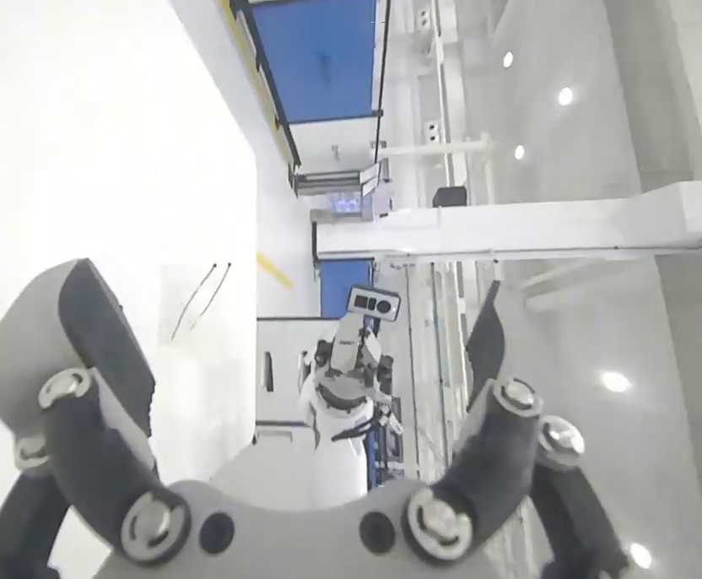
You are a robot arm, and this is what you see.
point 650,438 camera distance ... 3.39 m
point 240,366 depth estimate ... 0.66 m
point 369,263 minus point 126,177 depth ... 3.99 m
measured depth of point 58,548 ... 0.25 m
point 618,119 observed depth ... 3.41 m
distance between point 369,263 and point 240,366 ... 3.70 m
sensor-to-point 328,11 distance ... 2.02 m
